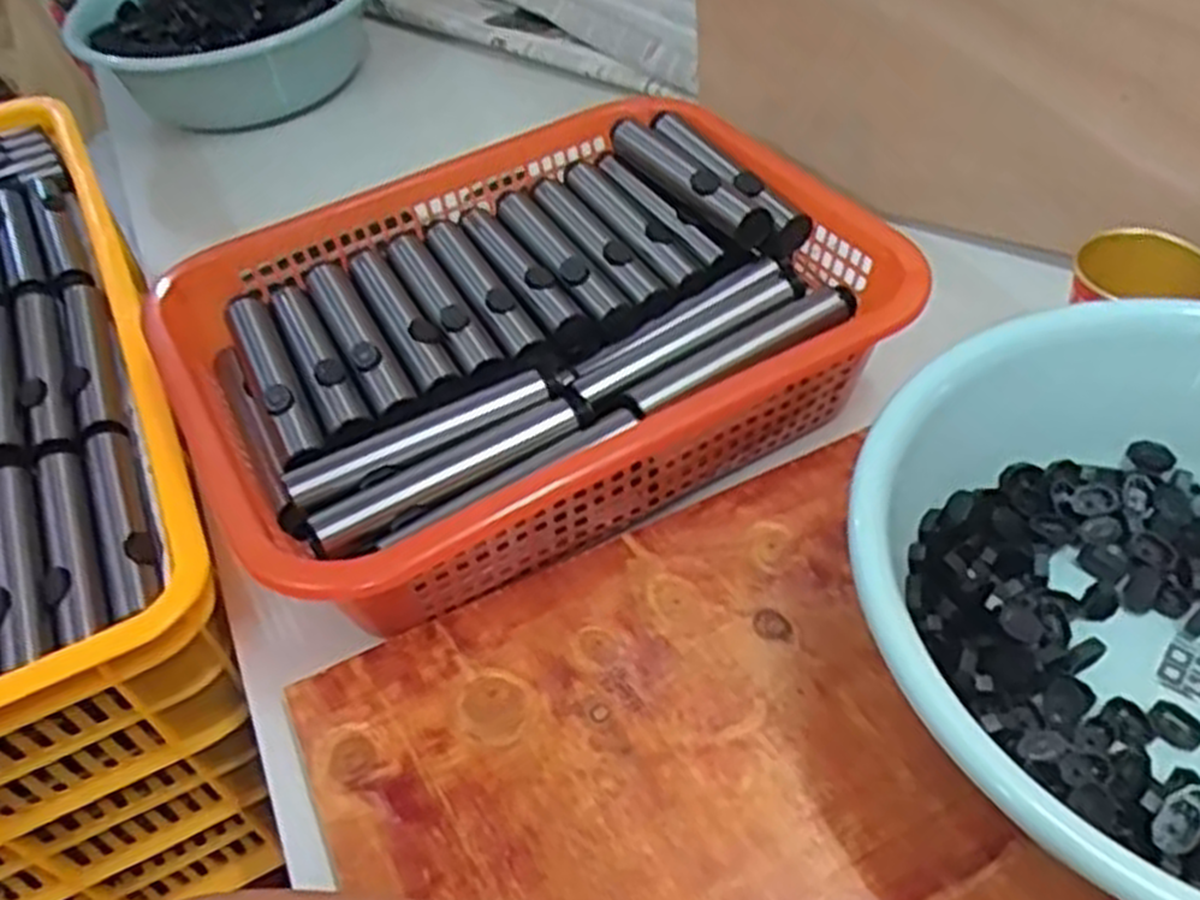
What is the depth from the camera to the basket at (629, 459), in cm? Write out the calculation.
Edges: (228, 544), (902, 231)
True size across the view ≈ 44.6 cm
Size in pixels = √((902 − 228)² + (544 − 231)²) = 743 px
Focal length ≈ 950 px
Distance = focal length × true size ÷ size in pixels = 950 × 44.6 ÷ 743 = 57.0 cm
